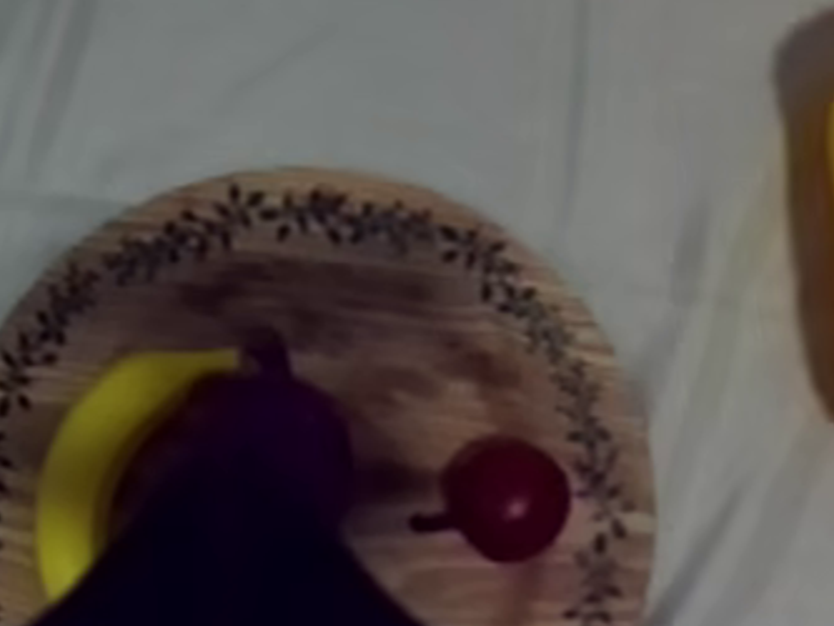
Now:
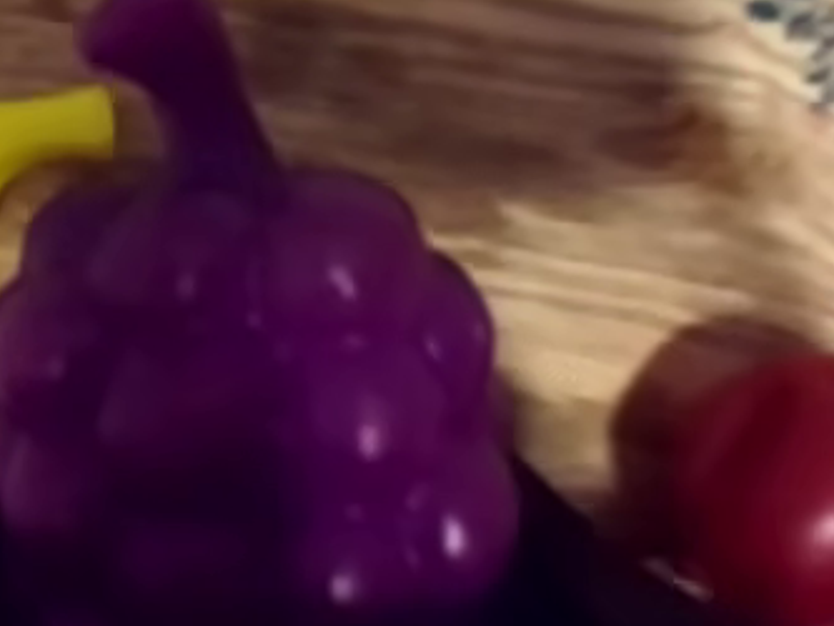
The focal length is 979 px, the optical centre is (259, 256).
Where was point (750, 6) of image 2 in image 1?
[499, 306]
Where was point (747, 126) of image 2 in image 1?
[498, 357]
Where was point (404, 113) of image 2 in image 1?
[353, 357]
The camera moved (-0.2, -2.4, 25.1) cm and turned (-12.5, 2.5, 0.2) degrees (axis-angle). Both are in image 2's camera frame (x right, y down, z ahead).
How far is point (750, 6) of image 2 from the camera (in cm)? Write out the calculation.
Same point in image 1: (499, 306)
Lens distortion: too large to triangulate
Depth by eye ≈ 15.1 cm
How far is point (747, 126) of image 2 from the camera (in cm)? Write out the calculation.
Same point in image 1: (498, 357)
Lens distortion: too large to triangulate
Depth by eye ≈ 15.4 cm
